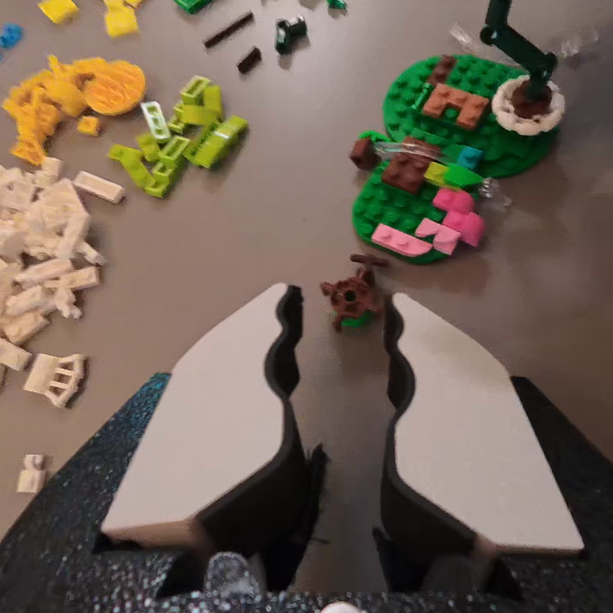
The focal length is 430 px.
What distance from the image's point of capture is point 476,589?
57 millimetres

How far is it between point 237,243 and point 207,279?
0.83 inches

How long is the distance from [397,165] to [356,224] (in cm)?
3.0

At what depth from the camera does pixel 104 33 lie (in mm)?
263

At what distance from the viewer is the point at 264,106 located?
8.91 inches

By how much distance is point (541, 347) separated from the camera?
16.1cm

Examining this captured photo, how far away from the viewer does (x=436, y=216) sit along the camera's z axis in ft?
0.584

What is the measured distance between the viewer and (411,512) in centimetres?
6.7

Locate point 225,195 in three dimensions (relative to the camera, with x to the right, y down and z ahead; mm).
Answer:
(-37, -52, 211)

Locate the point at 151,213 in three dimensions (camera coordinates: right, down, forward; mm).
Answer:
(-72, -43, 213)

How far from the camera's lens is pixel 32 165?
0.773 feet

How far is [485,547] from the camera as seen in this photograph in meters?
0.059

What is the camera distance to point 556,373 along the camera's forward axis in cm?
15.6

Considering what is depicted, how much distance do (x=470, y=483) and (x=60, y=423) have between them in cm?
17.1

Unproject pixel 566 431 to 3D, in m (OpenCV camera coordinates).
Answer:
(0.049, 0.023, 0.076)

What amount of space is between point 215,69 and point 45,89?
8.8 cm
